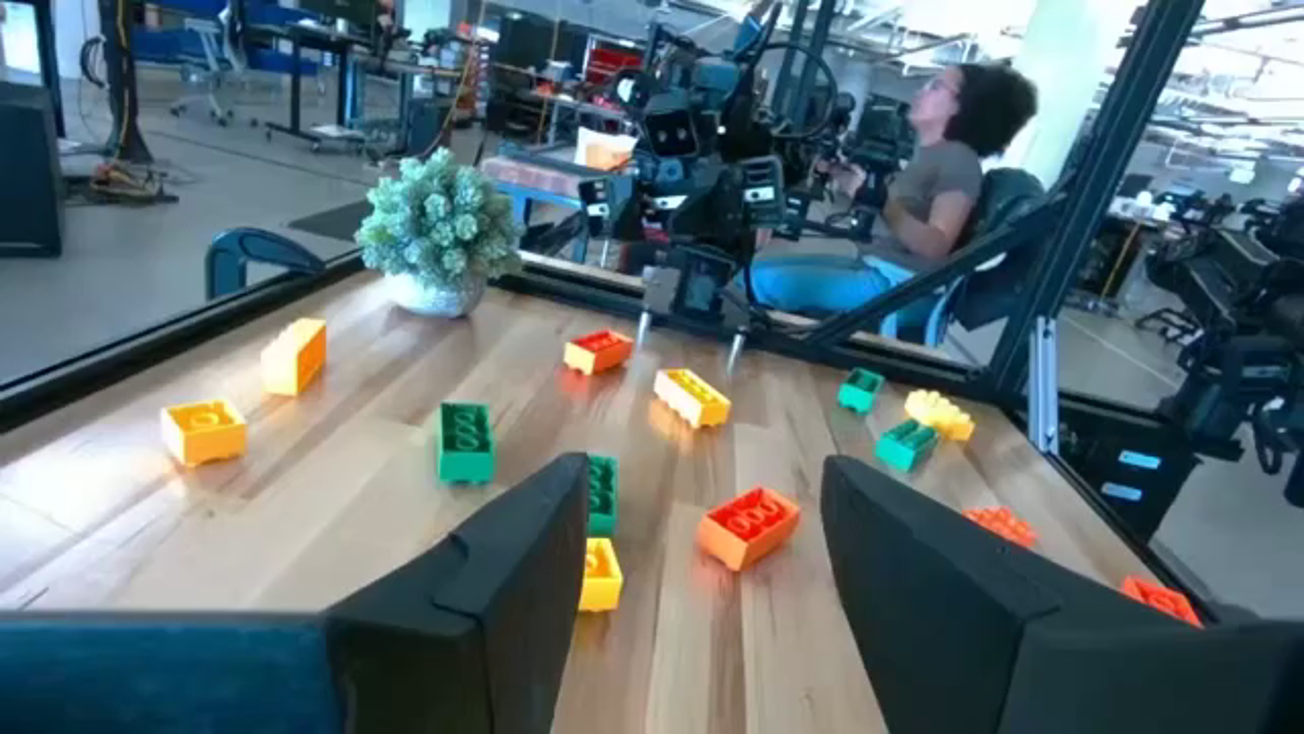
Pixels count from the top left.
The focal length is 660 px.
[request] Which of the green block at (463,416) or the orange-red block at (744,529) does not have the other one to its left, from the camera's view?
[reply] the green block
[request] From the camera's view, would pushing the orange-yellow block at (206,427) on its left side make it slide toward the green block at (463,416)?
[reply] yes
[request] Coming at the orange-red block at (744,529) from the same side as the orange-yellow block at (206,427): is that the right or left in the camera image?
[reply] left
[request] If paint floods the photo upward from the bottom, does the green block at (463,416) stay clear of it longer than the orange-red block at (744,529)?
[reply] yes
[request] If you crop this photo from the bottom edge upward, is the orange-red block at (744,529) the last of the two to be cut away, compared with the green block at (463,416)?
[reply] no
